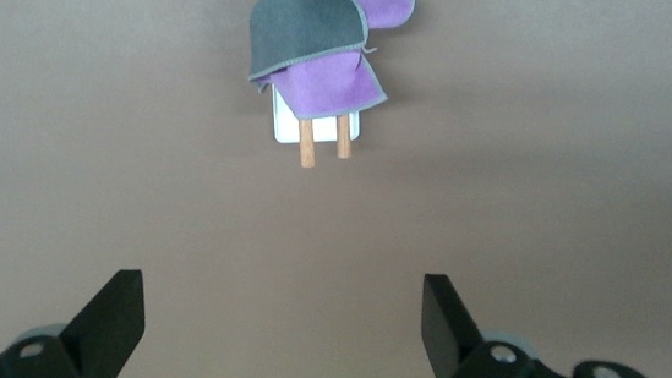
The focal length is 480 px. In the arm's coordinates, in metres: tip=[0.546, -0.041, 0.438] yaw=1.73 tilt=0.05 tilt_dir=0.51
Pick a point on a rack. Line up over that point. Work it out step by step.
Rack: at (280, 124)
Spot straight below the gripper: (299, 141)
Gap right in the image ≈ -0.025 m
Gap up in the image ≈ 0.003 m
Image right, in the arm's axes = (cos(yaw), sin(yaw)) = (cos(1.73), sin(1.73)) = (-0.159, 0.987)
Image up, in the arm's axes = (-sin(yaw), cos(yaw)) = (-0.987, -0.159)
Move = gap right × image right + gap up × image up = -0.025 × (-0.159, 0.987) + 0.003 × (-0.987, -0.159) = (0.001, -0.025) m
Goal = tip + move = (0.546, -0.041) + (0.001, -0.025) = (0.547, -0.066) m
Distance to move = √(0.001² + (-0.025)²) = 0.025 m
Already lined up (within 0.02 m)? 0.025 ≥ 0.02, so no
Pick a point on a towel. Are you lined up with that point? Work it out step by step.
Towel: at (318, 25)
Spot straight below the gripper: (299, 141)
Gap right in the image ≈ 0.022 m
Gap up in the image ≈ 0.115 m
Image right, in the arm's axes = (cos(yaw), sin(yaw)) = (cos(1.73), sin(1.73)) = (-0.159, 0.987)
Image up, in the arm's axes = (-sin(yaw), cos(yaw)) = (-0.987, -0.159)
Move = gap right × image right + gap up × image up = 0.022 × (-0.159, 0.987) + 0.115 × (-0.987, -0.159) = (-0.117, 0.003) m
Goal = tip + move = (0.546, -0.041) + (-0.117, 0.003) = (0.429, -0.038) m
Distance to move = √((-0.117)² + 0.003²) = 0.117 m
Lined up (within 0.02 m)? 0.117 ≥ 0.02, so no
